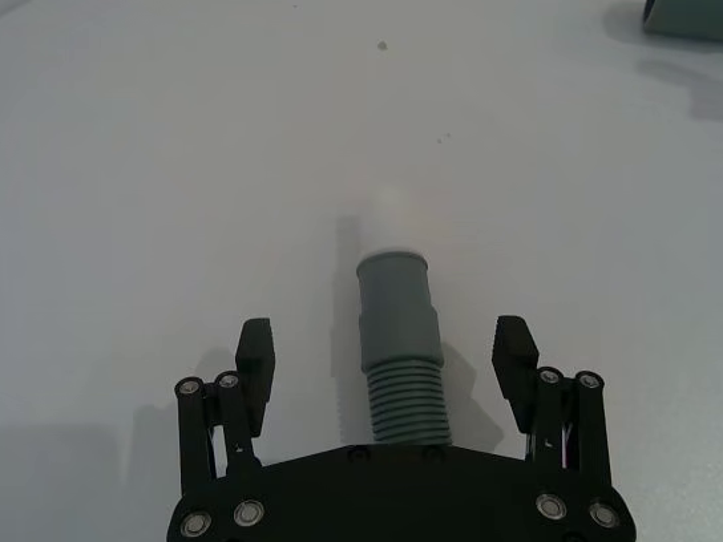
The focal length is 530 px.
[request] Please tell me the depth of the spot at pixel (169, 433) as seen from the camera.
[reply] around 185 millimetres
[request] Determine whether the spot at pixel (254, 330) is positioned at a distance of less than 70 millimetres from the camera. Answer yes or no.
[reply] no
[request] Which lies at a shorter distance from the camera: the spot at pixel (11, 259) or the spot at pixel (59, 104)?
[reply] the spot at pixel (11, 259)
